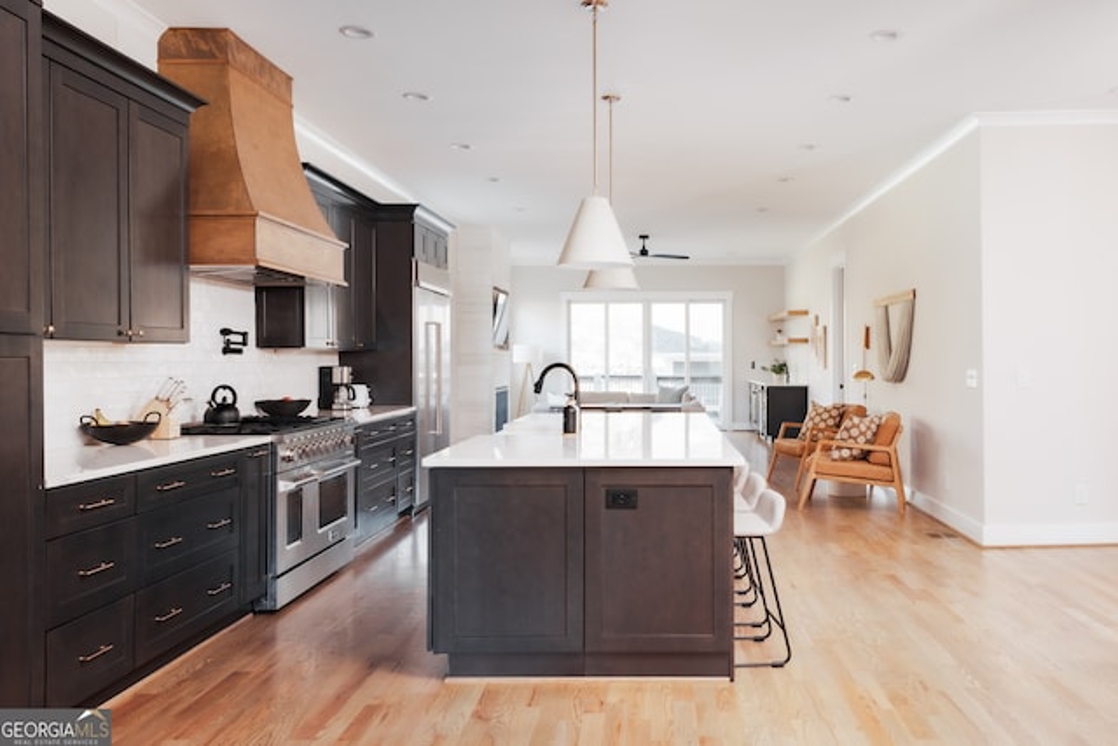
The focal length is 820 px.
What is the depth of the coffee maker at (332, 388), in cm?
621.1
